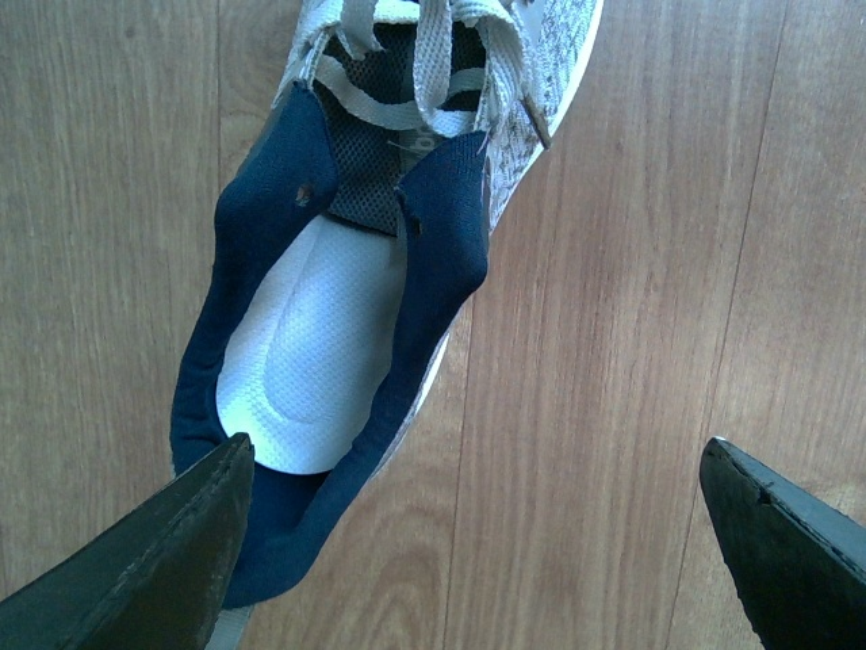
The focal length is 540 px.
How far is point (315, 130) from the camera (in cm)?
13.2
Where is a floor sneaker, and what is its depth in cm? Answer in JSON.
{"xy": [314, 373], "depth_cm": 17.0}
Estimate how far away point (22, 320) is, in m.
0.23
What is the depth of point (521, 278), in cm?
22.4
